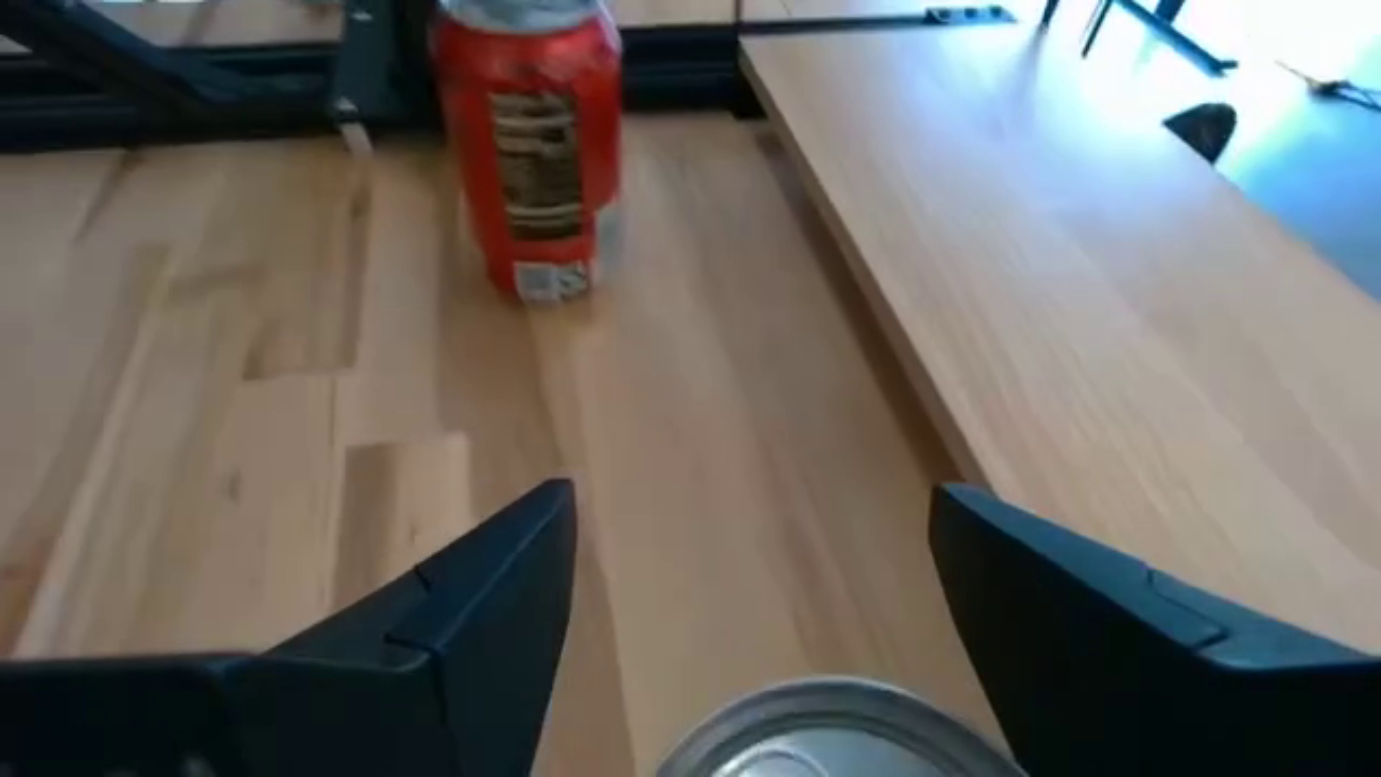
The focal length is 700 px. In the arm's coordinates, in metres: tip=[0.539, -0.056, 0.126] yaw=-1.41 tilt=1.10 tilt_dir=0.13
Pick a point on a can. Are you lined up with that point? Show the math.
Can: pixel (831, 732)
Where the gripper would land if lowered straight down: (718, 743)
Error right in the picture ≈ 0.033 m
Error up in the picture ≈ 0.003 m
Picture right, in the arm's axes = (cos(yaw), sin(yaw)) = (cos(-1.41), sin(-1.41)) = (0.160, -0.987)
Picture up, in the arm's axes = (-sin(yaw), cos(yaw)) = (0.987, 0.160)
Move = error right × picture right + error up × picture up = 0.033 × (0.160, -0.987) + 0.003 × (0.987, 0.160) = (0.008, -0.032) m
Target = tip + move = (0.539, -0.056) + (0.008, -0.032) = (0.547, -0.088) m
Distance to move = √(0.008² + (-0.032)²) = 0.033 m
Lined up (within 0.02 m)? 0.033 ≥ 0.02, so no
